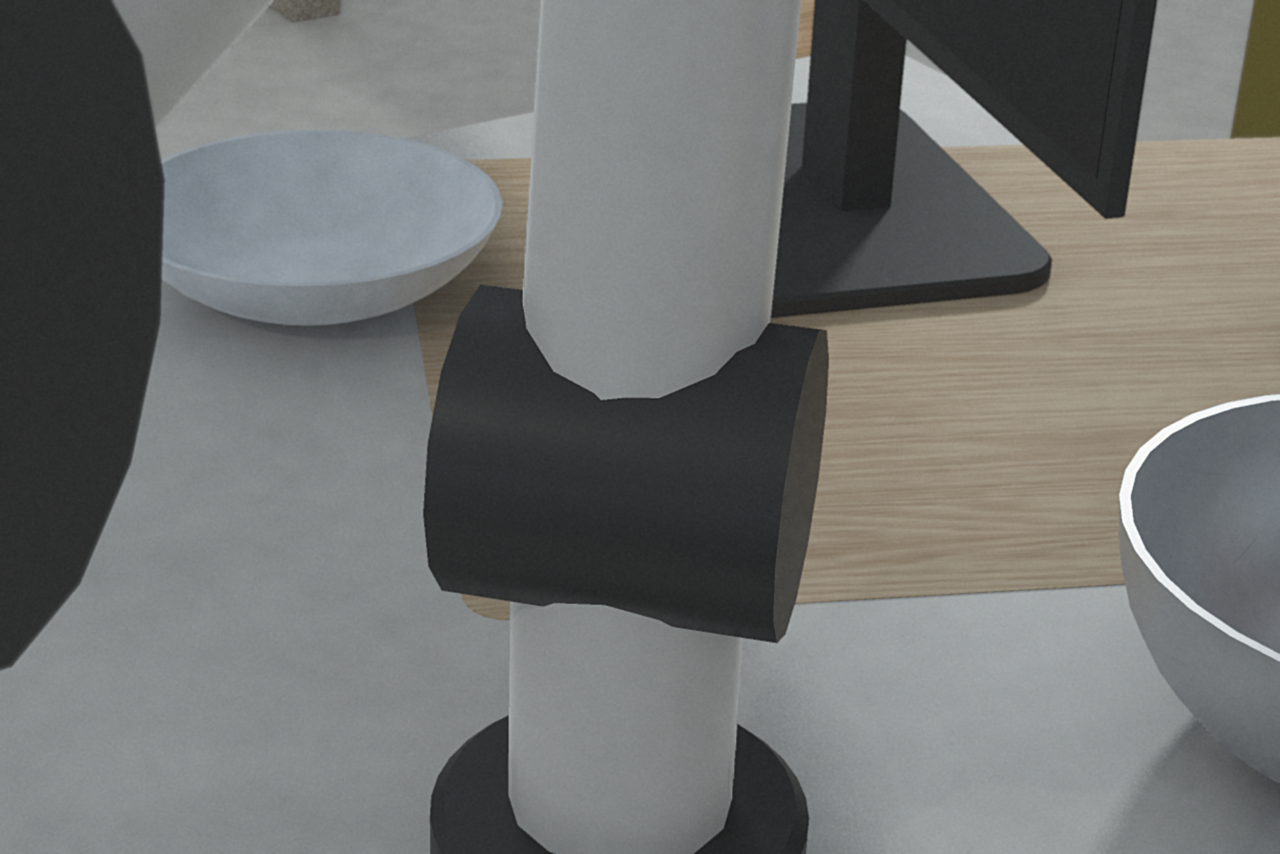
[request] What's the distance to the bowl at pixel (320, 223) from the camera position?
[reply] 105.4 cm.
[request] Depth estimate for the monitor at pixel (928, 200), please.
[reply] 109.6 cm.
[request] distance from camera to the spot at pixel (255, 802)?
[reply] 70.2 cm.
